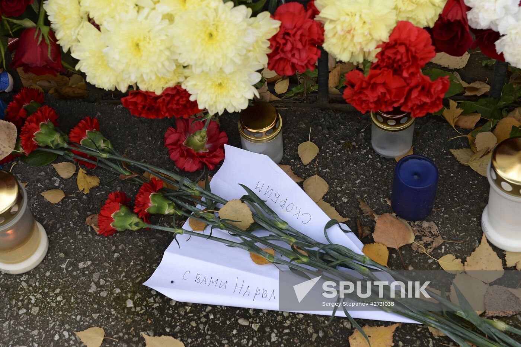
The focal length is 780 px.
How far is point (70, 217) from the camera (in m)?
1.057
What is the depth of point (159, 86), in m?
0.855
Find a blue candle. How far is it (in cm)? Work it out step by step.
Position in the image: (414, 188)
Edges: (409, 219), (418, 155)
Size in pixels = √((418 − 409)² + (219 − 155)²) = 65 px
Real size ≈ 7.8 cm
Depth = focal length × real size ÷ size in pixels = 780 × 7.8 ÷ 65 = 93.6 cm
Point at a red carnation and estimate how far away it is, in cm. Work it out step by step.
Position in the image: (406, 50)
Edges: (371, 68), (428, 34)
Size in pixels = √((428 − 371)² + (68 − 34)²) = 66 px
Real size ≈ 6.9 cm
Depth = focal length × real size ÷ size in pixels = 780 × 6.9 ÷ 66 = 81.5 cm
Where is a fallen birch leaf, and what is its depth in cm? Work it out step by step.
Position in the image: (484, 263)
Edges: (483, 233), (491, 281)
Size in pixels = √((491 − 483)² + (281 − 233)²) = 49 px
Real size ≈ 5.9 cm
Depth = focal length × real size ÷ size in pixels = 780 × 5.9 ÷ 49 = 93.9 cm
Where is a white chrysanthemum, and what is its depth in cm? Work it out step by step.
Position in the image: (222, 89)
Edges: (183, 87), (255, 88)
Size in pixels = √((255 − 183)² + (88 − 87)²) = 72 px
Real size ≈ 7.8 cm
Depth = focal length × real size ÷ size in pixels = 780 × 7.8 ÷ 72 = 84.5 cm
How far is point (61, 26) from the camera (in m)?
0.853
